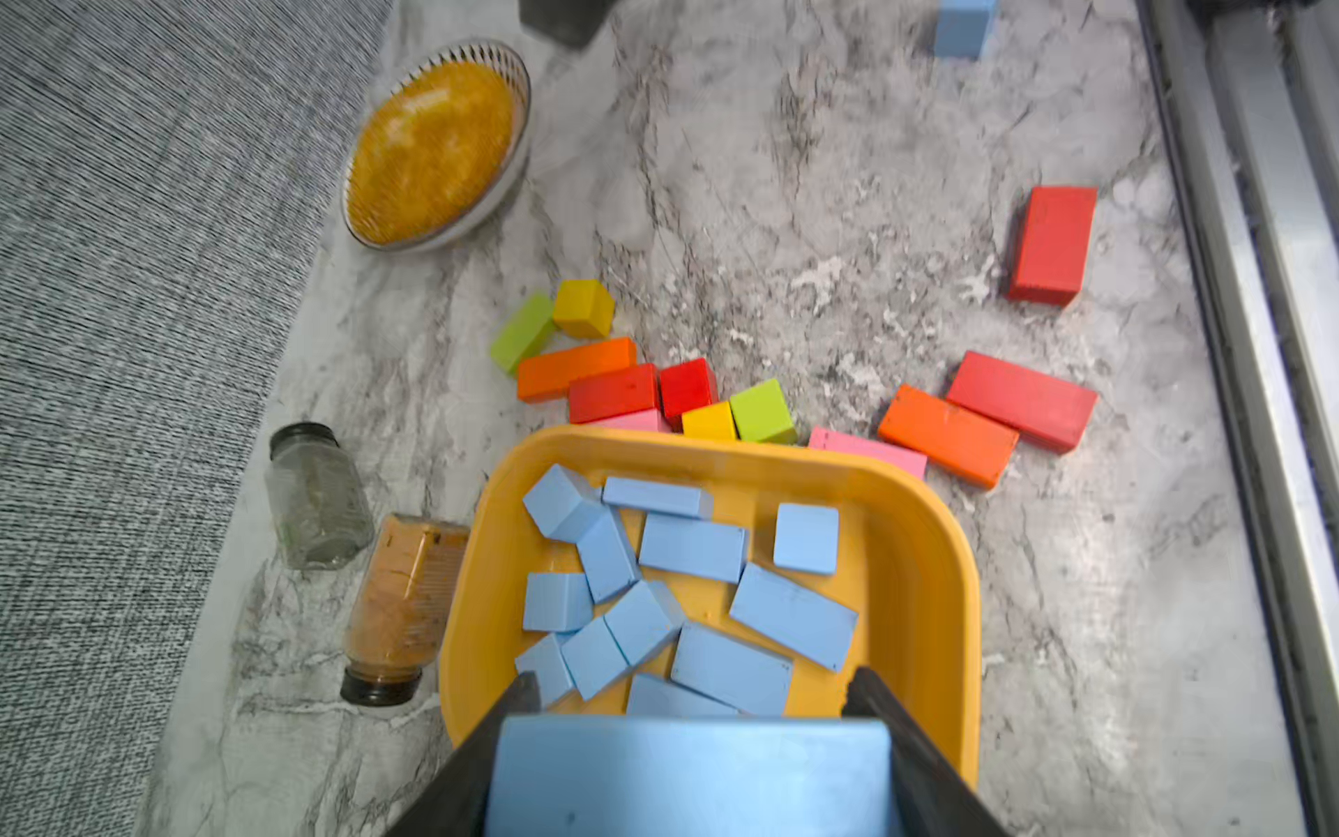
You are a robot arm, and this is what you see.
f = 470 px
(1) Suppose the image is rotated so its left edge becomes the top edge. Would the yellow cube at column 583, row 309 be below or above the long blue block at column 797, row 617? Return JSON.
Solution: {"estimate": "above"}
(2) Which half of the frame is the worse place to drop a tool that must not touch the part of the yellow tray at column 904, row 577, left or right? Return JSON.
Solution: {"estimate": "right"}
(3) After releasing the yellow cube at column 583, row 309, which way in the camera image should the wrist move to get to the long blue block at column 797, row 617, right or left? Return JSON.
Solution: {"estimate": "right"}
